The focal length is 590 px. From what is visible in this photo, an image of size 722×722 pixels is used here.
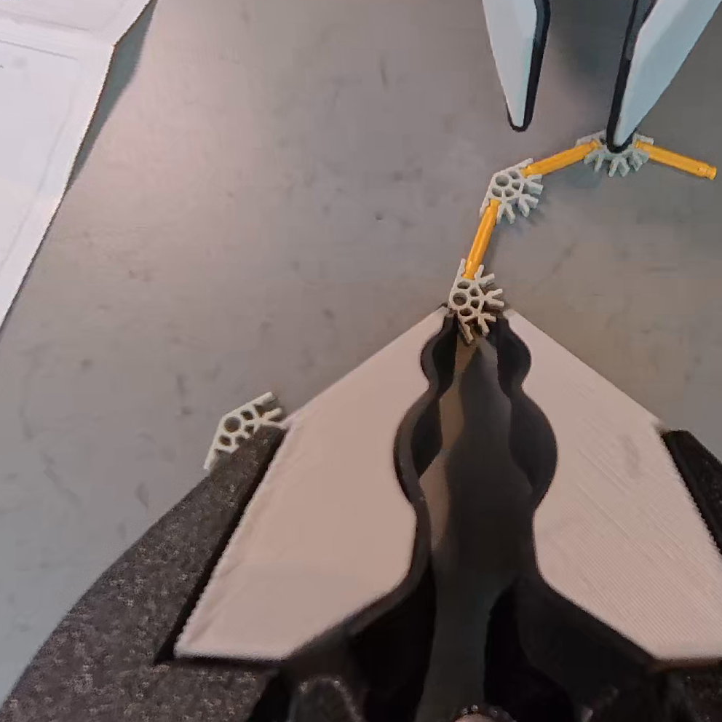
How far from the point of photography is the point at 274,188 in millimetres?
172

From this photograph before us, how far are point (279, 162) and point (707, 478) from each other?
0.459ft

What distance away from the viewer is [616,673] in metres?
0.06

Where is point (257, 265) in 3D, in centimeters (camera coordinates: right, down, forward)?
(-2.4, -2.5, 16.6)

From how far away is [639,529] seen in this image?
0.235 ft

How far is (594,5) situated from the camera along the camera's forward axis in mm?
179

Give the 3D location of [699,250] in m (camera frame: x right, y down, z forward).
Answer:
(0.098, -0.032, 0.153)

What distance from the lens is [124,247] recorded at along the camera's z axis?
0.17 metres

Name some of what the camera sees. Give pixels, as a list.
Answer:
- rod-and-connector chain (512,196)

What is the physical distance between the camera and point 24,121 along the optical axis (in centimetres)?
18.4

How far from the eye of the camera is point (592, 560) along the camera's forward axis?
0.226 feet

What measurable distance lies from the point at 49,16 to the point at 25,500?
13.6cm

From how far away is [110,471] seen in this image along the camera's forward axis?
154 mm
